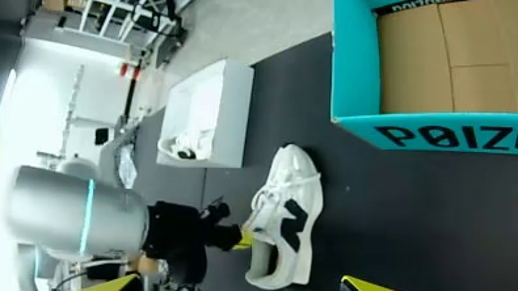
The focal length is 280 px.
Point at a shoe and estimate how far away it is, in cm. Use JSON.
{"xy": [287, 202], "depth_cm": 50.6}
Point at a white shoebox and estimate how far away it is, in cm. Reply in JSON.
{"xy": [206, 102], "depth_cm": 91.0}
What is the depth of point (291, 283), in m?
0.555
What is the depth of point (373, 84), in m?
0.415
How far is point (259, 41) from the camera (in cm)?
210.3
